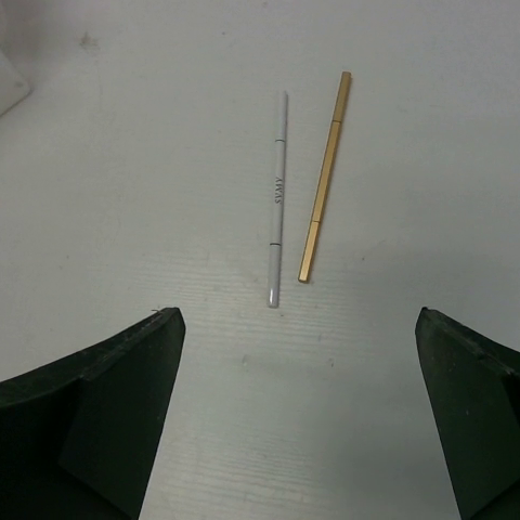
Q: Is the gold stick at [334, 138] to the right of the robot's fingers? Answer yes or no.
A: Yes.
Q: If we want the gripper closer to the white stick at [281, 138], do we nudge it right or left?
A: Left.
